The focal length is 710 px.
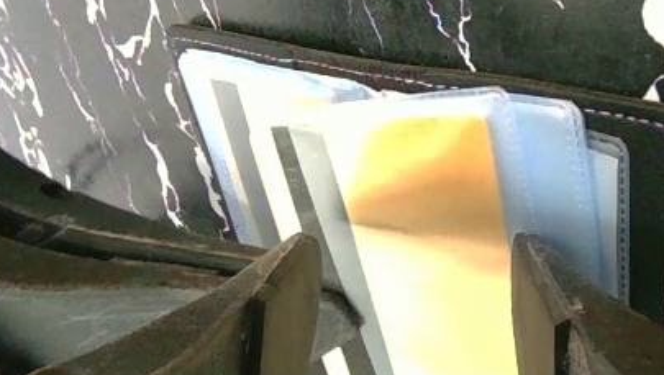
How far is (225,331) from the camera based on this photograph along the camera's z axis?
0.308 ft

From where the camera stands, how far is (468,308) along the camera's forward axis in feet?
0.531

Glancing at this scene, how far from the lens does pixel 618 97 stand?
117 millimetres

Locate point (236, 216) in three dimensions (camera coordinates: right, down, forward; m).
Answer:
(-0.028, 0.009, 0.230)

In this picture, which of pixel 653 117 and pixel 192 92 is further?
pixel 192 92

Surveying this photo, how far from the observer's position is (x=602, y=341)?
82 millimetres

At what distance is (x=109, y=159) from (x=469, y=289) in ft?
0.680

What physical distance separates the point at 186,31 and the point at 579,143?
126mm

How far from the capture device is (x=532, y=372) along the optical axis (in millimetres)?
111

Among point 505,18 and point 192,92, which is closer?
point 505,18

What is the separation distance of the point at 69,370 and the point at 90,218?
0.108 meters

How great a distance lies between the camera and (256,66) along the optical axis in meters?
0.181

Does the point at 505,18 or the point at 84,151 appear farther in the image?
the point at 84,151

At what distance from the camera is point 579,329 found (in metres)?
0.087

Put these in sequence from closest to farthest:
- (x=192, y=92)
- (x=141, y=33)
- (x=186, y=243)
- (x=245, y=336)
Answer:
(x=245, y=336) < (x=186, y=243) < (x=192, y=92) < (x=141, y=33)

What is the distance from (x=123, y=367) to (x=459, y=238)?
0.284 ft

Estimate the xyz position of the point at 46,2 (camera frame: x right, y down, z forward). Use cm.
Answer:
(-10.5, -7.0, 28.4)

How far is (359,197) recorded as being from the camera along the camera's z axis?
0.540 ft

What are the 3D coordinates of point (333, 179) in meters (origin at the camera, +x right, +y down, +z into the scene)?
(0.001, -0.002, 0.169)

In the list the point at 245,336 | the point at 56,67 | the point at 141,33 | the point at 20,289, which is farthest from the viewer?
the point at 56,67

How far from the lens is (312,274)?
143mm

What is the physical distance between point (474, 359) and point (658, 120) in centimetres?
8.0

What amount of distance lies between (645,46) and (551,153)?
1.05 inches
